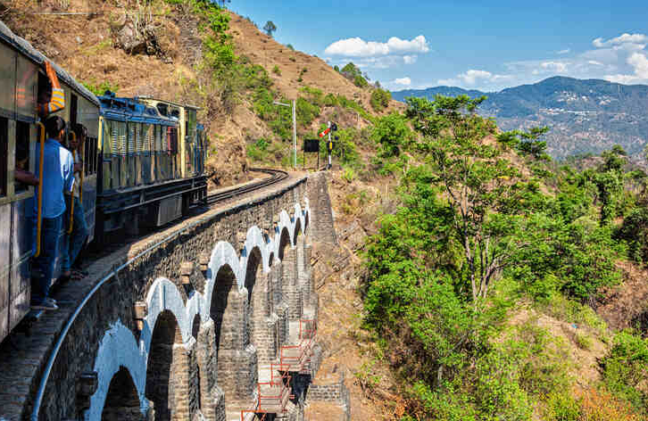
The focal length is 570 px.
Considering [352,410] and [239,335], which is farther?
[352,410]

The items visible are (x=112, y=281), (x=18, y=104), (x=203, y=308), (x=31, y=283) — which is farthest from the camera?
(x=203, y=308)

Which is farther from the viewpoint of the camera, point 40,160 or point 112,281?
point 112,281

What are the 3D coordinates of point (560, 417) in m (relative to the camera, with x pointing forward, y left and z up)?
(20.73, -8.67, -7.59)

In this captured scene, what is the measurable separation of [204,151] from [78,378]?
12.7 meters

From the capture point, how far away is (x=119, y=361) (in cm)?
622

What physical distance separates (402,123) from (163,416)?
101 ft

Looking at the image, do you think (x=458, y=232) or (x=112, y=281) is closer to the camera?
(x=112, y=281)

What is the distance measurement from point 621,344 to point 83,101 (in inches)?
1100

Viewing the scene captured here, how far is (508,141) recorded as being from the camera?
21.2 metres

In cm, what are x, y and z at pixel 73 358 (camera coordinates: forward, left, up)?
(479, 214, -126)

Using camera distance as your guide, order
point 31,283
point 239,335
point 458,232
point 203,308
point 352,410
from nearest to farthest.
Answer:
point 31,283, point 203,308, point 239,335, point 352,410, point 458,232

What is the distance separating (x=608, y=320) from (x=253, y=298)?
94.8 ft

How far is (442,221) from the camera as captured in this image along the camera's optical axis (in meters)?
24.7

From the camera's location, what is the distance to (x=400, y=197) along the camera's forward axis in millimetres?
28806

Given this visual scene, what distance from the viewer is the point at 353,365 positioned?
2292cm

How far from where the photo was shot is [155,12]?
3182 cm

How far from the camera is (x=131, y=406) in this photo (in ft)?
23.0

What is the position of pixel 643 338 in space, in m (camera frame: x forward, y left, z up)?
(32.49, -18.14, -7.30)

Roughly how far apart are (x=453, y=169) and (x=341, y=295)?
27.9 ft

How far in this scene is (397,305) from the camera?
23.6 meters

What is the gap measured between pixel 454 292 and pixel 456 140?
750 centimetres

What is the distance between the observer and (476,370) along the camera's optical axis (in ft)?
71.1
